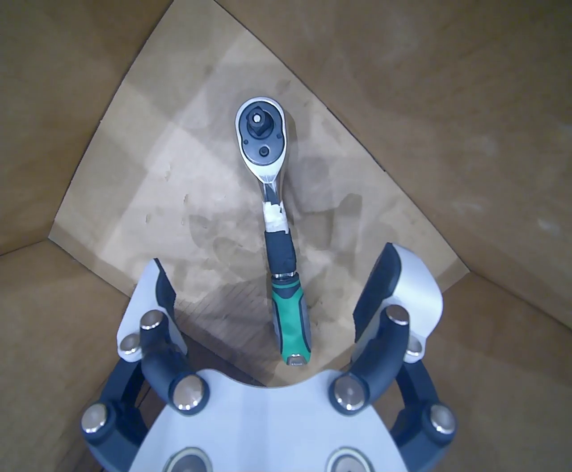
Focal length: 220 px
distance the ratchet at [278, 250] to the spot at [135, 330] (inches) ... 3.7
the spot at [216, 288] vs the spot at [493, 431] nearer camera ... spot at [493, 431]
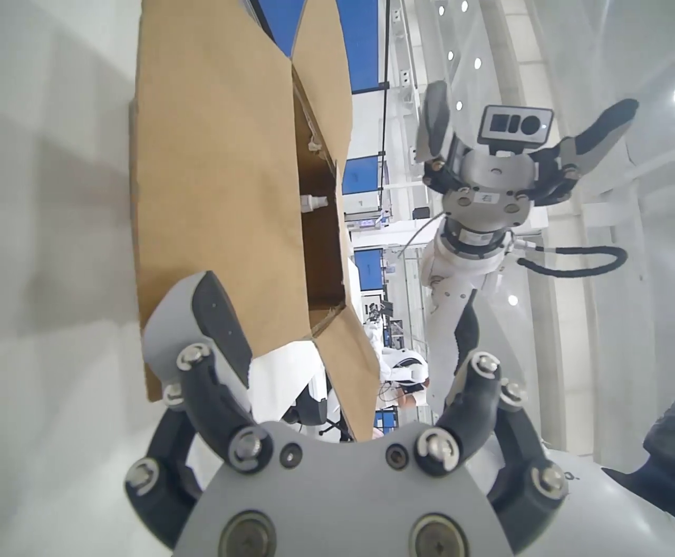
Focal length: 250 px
distance the box at [211, 157] to the spot at [357, 516] (inches) ... 6.1
the box at [211, 157] vs the spot at [285, 110] nearer camera ... box at [211, 157]
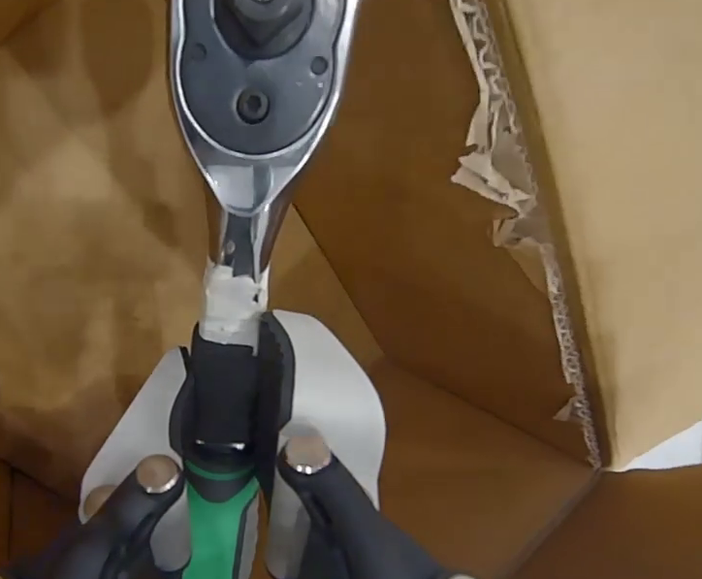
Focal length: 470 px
distance the ratchet wrench at [262, 11] to the spot at [209, 5] (inches) ... 0.4
the ratchet wrench at [262, 11] vs the spot at [701, 542] nearer camera ... ratchet wrench at [262, 11]
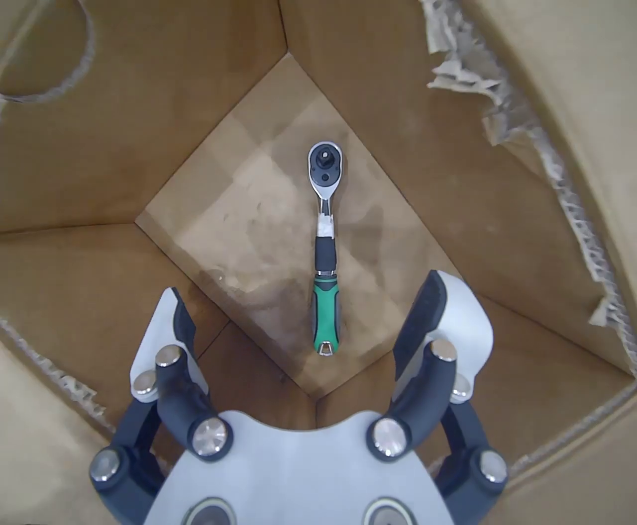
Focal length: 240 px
distance the spot at [443, 248] to the cardboard box at [99, 164] (inches) ... 11.4
the cardboard box at [99, 164] vs the ratchet wrench at [322, 233] nearer camera ... cardboard box
